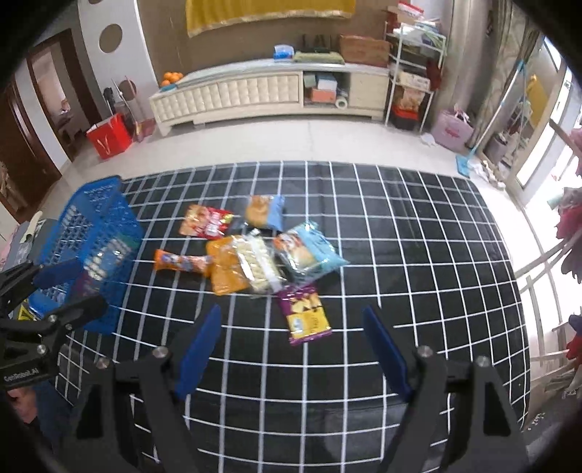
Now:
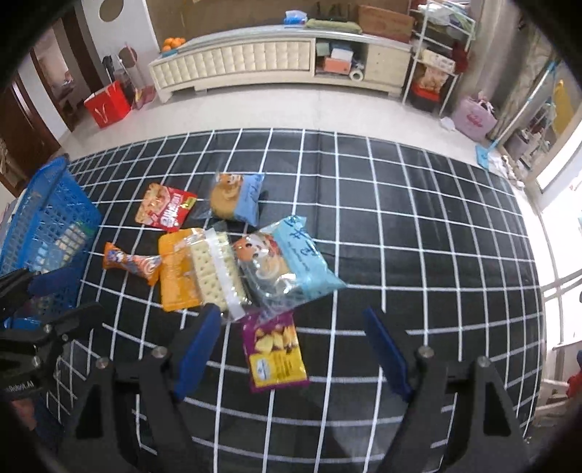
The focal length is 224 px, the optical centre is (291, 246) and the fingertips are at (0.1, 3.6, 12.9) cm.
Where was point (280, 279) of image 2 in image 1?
[305, 260]
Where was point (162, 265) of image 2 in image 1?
[212, 263]
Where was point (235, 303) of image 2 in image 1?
[275, 281]
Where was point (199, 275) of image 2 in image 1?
[246, 266]
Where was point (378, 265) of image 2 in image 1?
[369, 251]
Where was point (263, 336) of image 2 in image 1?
[296, 301]
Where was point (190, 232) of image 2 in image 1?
[231, 238]
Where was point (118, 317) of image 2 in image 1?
[171, 307]
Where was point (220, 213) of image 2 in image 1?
[255, 223]
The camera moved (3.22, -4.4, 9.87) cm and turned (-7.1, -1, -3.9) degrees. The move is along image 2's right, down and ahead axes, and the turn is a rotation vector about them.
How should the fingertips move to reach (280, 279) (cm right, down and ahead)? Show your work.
Same point in image 1: (305, 260)
Lens distortion: small
With the camera's turn undone = (305, 260) rotated by (7.1, 1, 3.9) degrees = (309, 233)
Disparity in y = 233 - 279 = -46 px
Pixels from centre = 233 - 246 = -13 px
Depth = (focal length * move down - pixels from centre * move ahead) / disparity = (224 * (-4.4) - (-13) * 9.87) / (-46) = (-985.6 - (-128.31)) / (-46) = -857.29 / (-46) = 18.6 cm
Right of the camera = (x - centre x) * depth / focal length = (280 - 291) * 18.6 / 224 = -0.9 cm
Down from the camera = (y - centre y) * depth / focal length = (279 - 246) * 18.6 / 224 = 2.7 cm
Offset = (right, down, depth) - fingertips = (-0.9, 2.7, 18.6) - (0.1, 3.6, 12.9) = (-1.0, -0.9, 5.7) cm
Between the fingers? no
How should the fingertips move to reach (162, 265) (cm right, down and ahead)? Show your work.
Same point in image 1: (212, 263)
Lens distortion: too large to triangulate
Depth ≈ 22.2 cm
Right of the camera ≈ -14.6 cm
Down from the camera ≈ 2.1 cm
Offset = (right, down, depth) - fingertips = (-14.6, 2.1, 22.2) - (0.1, 3.6, 12.9) = (-14.7, -1.5, 9.3) cm
Between the fingers? no
